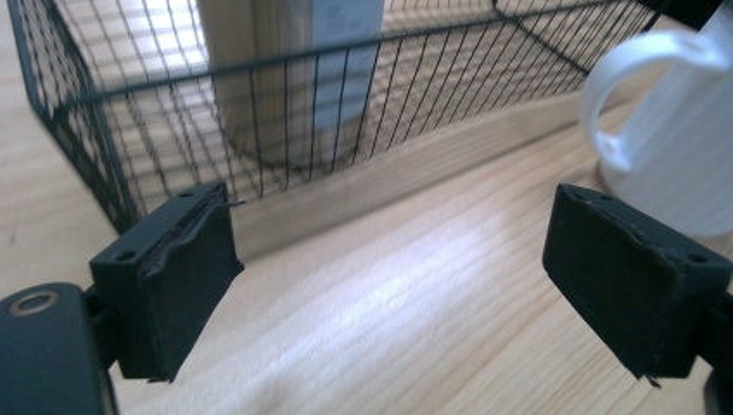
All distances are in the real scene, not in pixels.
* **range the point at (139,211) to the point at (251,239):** 5.8 centimetres
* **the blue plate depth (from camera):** not found
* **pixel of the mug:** (682,130)
